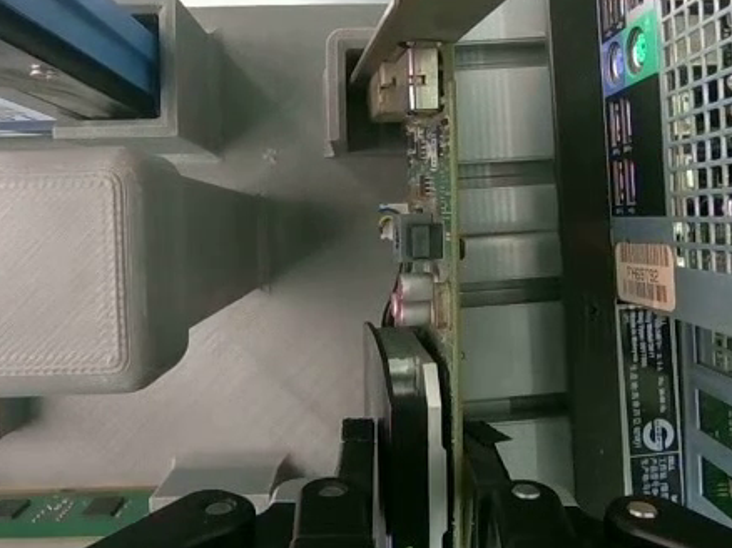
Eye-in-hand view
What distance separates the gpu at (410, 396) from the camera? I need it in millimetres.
Around 138 mm.
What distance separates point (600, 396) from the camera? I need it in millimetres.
Around 207 mm.
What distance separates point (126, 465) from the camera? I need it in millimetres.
Around 222 mm.
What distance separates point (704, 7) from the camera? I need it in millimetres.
Around 137 mm.
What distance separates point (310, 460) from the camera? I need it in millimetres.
Around 222 mm.
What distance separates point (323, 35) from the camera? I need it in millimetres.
Around 211 mm.
